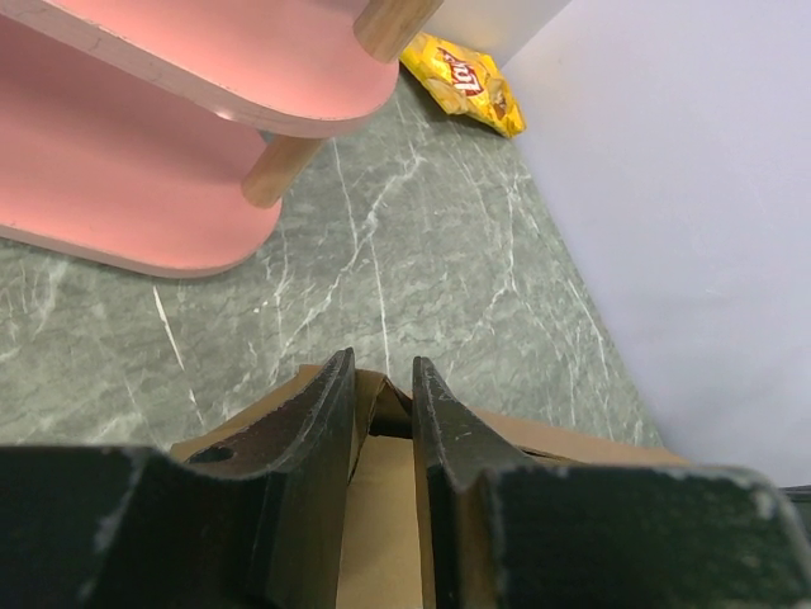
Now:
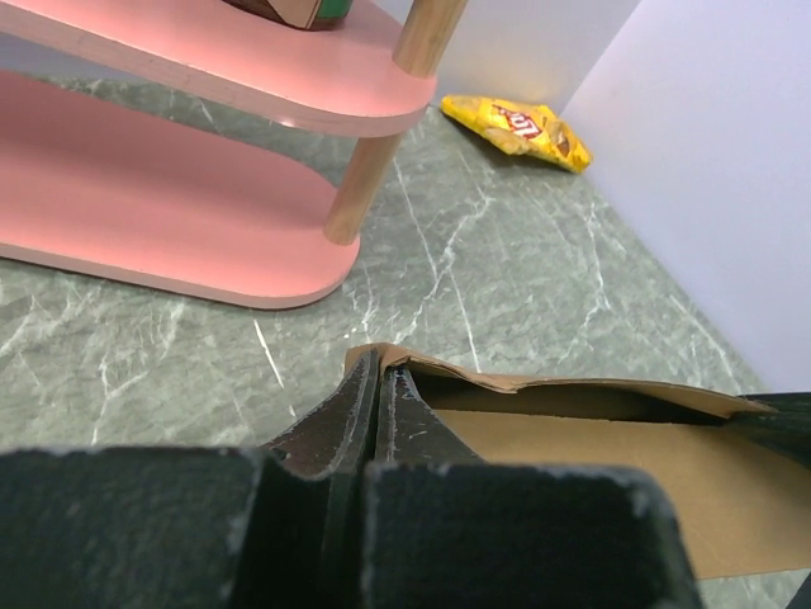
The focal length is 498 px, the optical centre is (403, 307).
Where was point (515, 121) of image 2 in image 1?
[458, 72]
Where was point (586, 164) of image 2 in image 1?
[518, 131]
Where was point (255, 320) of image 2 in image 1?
[154, 287]
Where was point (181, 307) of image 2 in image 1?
[63, 267]
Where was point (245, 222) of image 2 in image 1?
[149, 169]
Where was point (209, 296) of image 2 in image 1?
[100, 259]
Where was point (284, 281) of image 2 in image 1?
[192, 248]
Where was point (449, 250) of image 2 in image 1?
[372, 215]
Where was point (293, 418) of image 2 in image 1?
[193, 404]
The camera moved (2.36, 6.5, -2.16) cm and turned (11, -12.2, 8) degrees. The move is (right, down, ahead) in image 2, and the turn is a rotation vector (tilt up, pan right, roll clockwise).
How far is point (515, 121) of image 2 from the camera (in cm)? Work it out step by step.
In image 1: (458, 72)
Lens distortion: small
With the camera's turn undone = (458, 72) rotated by (-11, 12.2, -8) degrees = (535, 161)
Parallax in y = 161 − 121 = 40 px
Pixels from centre = 161 − 307 = -146 px
Depth = (focal length × move down − pixels from centre × move ahead) ÷ parallax = (498 × 6.5 − (-146) × (-2.16)) ÷ 40 = (3237 − 315.36) ÷ 40 = 2921.64 ÷ 40 = 73.0 cm
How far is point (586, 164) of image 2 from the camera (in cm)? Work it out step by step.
In image 1: (518, 131)
Lens distortion: small
With the camera's turn undone = (518, 131) rotated by (-11, 12.2, -8) degrees = (607, 203)
Parallax in y = 203 − 164 = 39 px
Pixels from centre = 203 − 307 = -104 px
Depth = (focal length × move down − pixels from centre × move ahead) ÷ parallax = (498 × 6.5 − (-104) × (-2.16)) ÷ 39 = (3237 − 224.64) ÷ 39 = 3012.36 ÷ 39 = 77.2 cm
